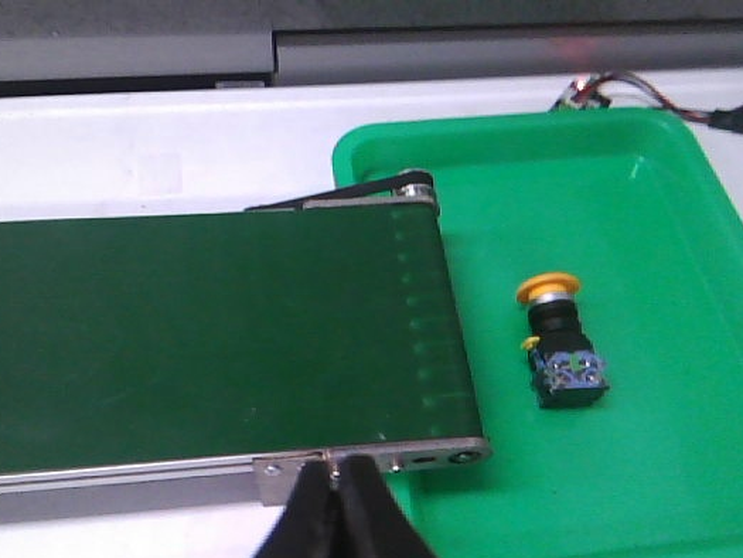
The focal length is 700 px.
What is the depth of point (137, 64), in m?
0.532
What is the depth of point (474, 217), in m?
0.495
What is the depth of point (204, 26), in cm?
50.6
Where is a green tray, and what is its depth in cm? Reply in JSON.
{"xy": [681, 483], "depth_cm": 39.1}
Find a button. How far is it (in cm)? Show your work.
Location: (556, 342)
Opposite edges: (542, 273), (575, 406)
Apparent span = sqrt((575 - 542)^2 + (406 - 273)^2) = 137 px
Real span: about 8.2 cm
Distance from the camera = focal length * real span / apparent span = 700 * 8.2 / 137 = 41.9 cm
